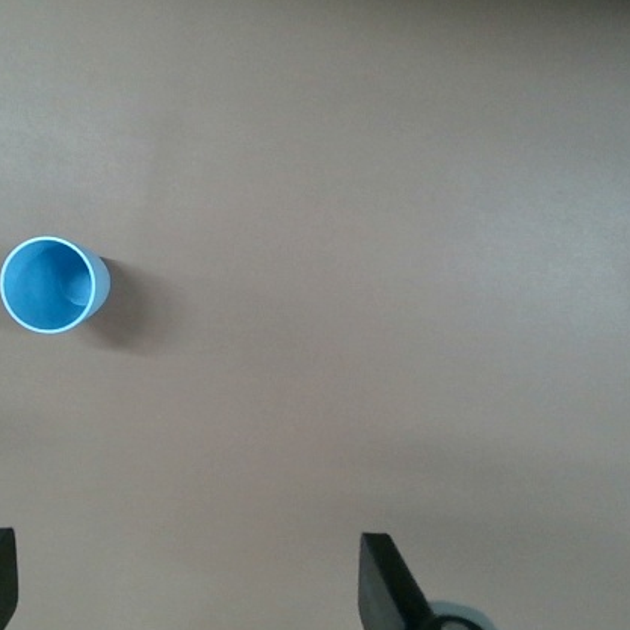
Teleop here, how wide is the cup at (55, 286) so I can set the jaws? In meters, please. Around 0.084 m
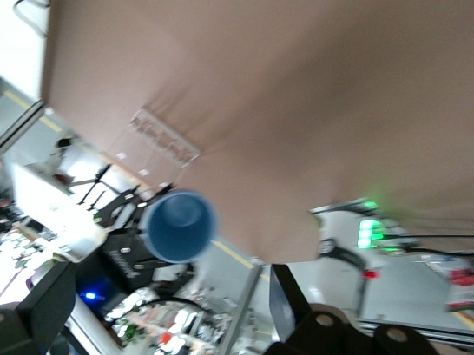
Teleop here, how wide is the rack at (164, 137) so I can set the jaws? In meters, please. Around 0.254 m
